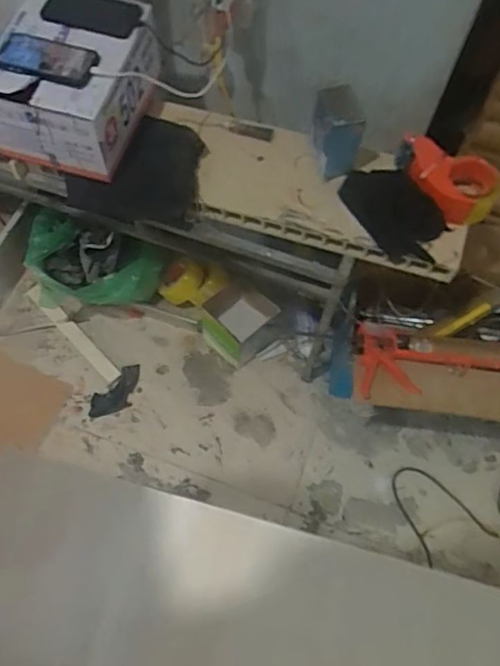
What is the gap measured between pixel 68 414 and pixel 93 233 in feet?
1.449

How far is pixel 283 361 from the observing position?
135.6 cm

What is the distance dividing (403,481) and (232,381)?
46.2cm

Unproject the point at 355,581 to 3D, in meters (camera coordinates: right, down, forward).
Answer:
(0.083, 0.196, 0.417)

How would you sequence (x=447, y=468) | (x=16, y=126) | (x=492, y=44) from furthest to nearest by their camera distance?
(x=447, y=468)
(x=492, y=44)
(x=16, y=126)

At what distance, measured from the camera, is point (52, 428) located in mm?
1282

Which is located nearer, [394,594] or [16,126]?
[394,594]

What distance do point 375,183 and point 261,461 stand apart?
667 mm

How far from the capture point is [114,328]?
1.394 m

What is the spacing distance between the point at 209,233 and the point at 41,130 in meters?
0.317

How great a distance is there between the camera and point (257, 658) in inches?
15.68

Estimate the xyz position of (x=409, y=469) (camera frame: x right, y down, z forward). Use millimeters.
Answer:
(364, 316, 1251)

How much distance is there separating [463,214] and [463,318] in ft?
0.960

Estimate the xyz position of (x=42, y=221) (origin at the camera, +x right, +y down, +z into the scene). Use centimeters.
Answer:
(-48.4, -25.7, 126.2)

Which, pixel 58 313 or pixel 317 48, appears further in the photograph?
pixel 58 313

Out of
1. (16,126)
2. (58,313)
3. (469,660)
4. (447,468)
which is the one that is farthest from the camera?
(58,313)

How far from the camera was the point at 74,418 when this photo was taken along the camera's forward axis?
129.5cm

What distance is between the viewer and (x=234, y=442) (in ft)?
4.251

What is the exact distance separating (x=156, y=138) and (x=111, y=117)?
0.100 meters

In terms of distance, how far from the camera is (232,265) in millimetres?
1270

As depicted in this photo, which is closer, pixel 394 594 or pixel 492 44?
pixel 394 594

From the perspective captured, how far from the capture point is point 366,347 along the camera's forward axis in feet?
3.576

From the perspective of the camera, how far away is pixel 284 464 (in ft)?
4.177
